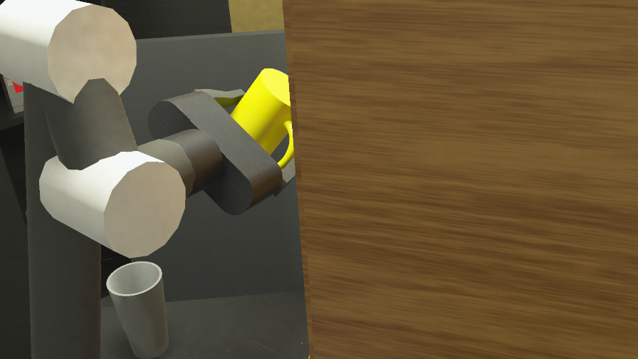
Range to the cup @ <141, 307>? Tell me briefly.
About 77.1 cm from the camera.
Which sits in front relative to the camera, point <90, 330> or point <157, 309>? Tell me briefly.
Closer: point <90, 330>
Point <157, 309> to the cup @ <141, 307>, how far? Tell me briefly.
~2.5 cm
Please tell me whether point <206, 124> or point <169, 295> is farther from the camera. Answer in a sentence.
I think point <169, 295>.
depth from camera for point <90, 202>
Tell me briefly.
Maybe 48.2 cm.
